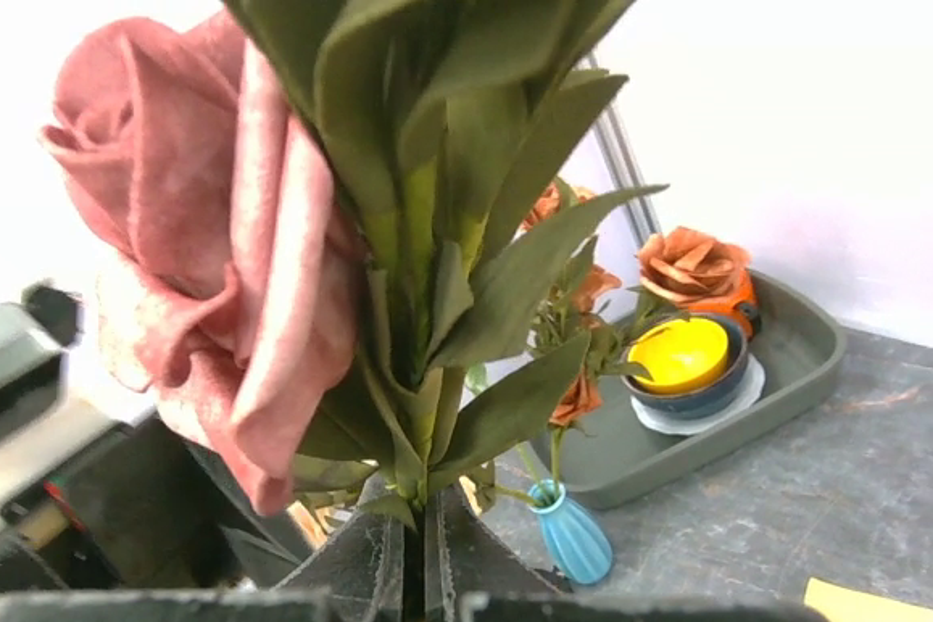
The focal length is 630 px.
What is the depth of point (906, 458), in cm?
58.1
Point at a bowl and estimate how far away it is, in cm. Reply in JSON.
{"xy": [696, 403], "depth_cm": 68.4}
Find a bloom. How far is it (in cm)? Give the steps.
Pixel: (228, 286)
Endpoints: (98, 293), (340, 225)
Size in the image = √((340 − 98)² + (293 − 225)²) = 251 px
Real size ≈ 3.4 cm
Depth = focal length × real size / size in the image = 630 × 3.4 / 251 = 8.5 cm
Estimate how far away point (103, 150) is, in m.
0.076
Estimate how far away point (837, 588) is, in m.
0.530
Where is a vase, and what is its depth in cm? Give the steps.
Pixel: (579, 547)
Endpoints: (546, 547), (590, 517)
Size in the image = √((590 − 546)² + (547 − 517)²) = 53 px
Real size ≈ 5.2 cm
Depth = focal length × real size / size in the image = 630 × 5.2 / 53 = 61.8 cm
